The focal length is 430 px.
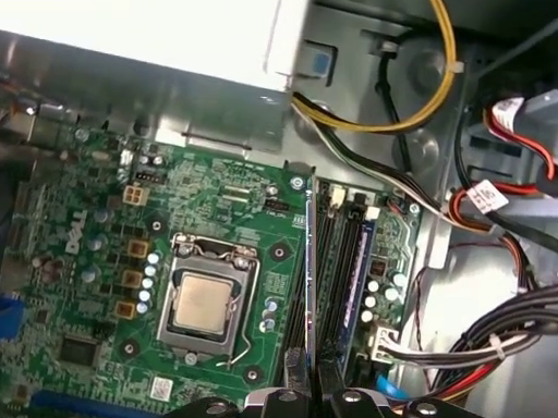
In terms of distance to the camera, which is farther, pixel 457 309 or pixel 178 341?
pixel 457 309

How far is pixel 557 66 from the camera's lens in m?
0.185

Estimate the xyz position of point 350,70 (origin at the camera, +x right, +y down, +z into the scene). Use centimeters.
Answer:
(4.5, -8.8, 27.1)

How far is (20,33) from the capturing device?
11.9 cm

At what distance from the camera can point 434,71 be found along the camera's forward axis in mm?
272

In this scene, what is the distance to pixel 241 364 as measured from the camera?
260 mm

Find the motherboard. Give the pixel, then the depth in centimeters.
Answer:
(102, 219), 25.1 centimeters

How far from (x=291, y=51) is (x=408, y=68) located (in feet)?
0.589

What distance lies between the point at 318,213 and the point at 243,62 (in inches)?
5.74

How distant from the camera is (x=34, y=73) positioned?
0.172 m

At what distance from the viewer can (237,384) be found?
10.23 inches

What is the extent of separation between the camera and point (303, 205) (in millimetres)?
260

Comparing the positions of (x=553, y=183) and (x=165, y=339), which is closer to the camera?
(x=553, y=183)

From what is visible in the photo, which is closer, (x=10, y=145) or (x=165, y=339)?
(x=10, y=145)

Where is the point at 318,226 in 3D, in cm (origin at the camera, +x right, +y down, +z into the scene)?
(2.3, 1.0, 25.4)

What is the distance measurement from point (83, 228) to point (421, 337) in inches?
8.68

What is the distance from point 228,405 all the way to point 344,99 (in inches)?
8.41

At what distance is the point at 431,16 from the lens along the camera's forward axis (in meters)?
0.253
